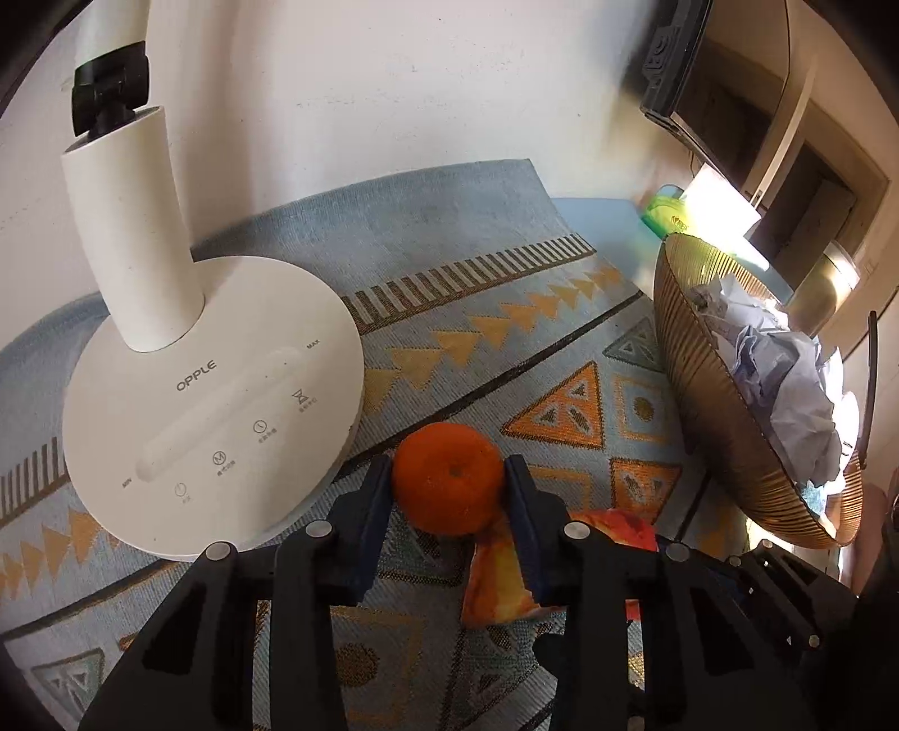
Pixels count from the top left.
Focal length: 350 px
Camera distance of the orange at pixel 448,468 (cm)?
10.7 cm.

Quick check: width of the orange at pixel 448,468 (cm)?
3.7 cm.

